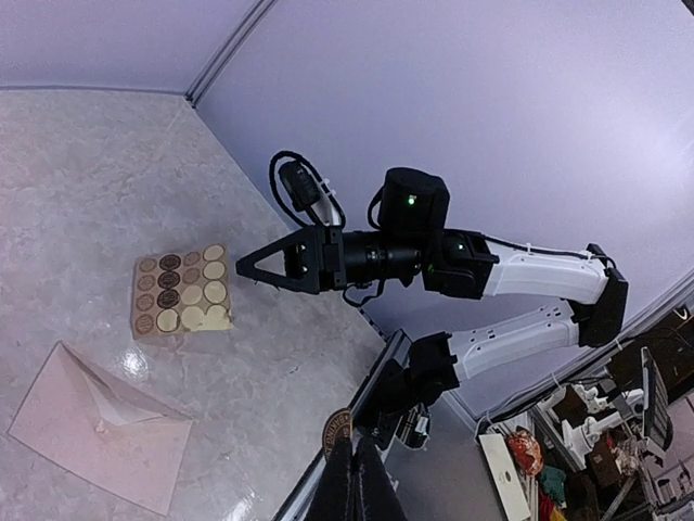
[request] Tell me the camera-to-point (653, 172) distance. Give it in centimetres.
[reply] 54.1 cm
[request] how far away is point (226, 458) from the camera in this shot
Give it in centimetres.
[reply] 35.8 cm
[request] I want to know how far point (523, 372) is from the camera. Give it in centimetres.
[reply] 73.4 cm
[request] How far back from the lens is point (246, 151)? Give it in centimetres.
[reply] 83.2 cm
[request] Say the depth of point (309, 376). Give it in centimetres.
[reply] 53.3 cm
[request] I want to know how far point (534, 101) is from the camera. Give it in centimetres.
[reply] 59.6 cm
